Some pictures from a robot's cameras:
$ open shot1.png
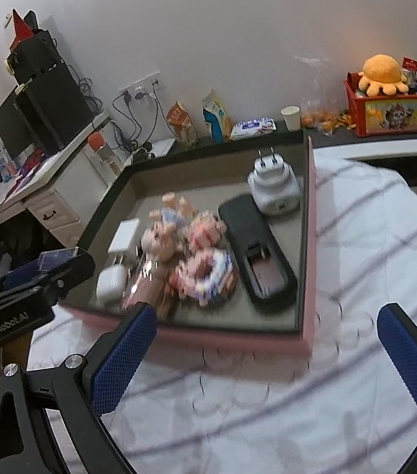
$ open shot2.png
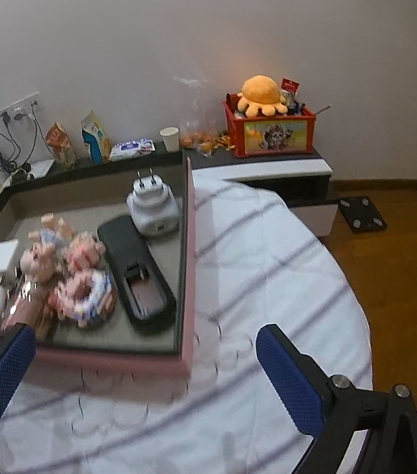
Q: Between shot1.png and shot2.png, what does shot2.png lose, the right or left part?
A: left
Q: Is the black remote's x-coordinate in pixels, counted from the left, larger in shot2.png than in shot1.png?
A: no
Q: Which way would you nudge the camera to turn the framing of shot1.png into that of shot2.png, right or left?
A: right
